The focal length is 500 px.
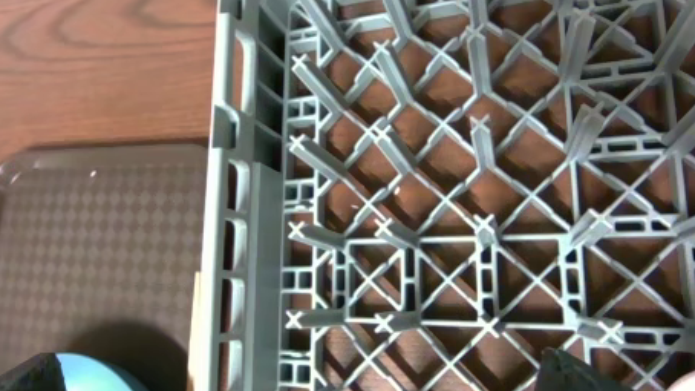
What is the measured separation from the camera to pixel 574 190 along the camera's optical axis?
323 mm

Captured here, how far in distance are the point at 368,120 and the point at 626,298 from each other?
8.18 inches

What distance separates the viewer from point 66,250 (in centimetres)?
45.5

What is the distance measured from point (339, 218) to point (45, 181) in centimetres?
32.2

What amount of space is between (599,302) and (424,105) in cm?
17.5

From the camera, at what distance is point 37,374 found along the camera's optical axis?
0.073 m

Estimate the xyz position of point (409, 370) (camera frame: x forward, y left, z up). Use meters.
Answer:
(0.338, -0.042, -0.119)

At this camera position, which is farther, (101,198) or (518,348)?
(101,198)

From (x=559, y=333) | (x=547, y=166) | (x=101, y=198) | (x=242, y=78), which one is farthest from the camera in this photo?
(x=101, y=198)

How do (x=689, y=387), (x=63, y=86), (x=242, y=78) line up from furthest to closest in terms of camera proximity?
(x=63, y=86)
(x=242, y=78)
(x=689, y=387)

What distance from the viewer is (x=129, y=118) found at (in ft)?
1.529

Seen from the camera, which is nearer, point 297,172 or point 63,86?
point 297,172

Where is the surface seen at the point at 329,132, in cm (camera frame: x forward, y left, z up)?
(39.4, 1.5, 4.9)

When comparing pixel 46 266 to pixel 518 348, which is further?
pixel 46 266

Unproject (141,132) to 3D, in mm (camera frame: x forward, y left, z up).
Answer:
(457, 195, 60)

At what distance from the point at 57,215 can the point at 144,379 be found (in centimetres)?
19.1

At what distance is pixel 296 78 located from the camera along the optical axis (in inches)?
16.07

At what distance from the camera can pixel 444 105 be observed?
0.371 m

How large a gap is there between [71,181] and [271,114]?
235 mm

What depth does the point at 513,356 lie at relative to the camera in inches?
12.64

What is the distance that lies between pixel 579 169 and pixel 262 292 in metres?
0.224

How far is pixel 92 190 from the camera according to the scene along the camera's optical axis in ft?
1.508

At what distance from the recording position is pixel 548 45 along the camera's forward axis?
352 millimetres
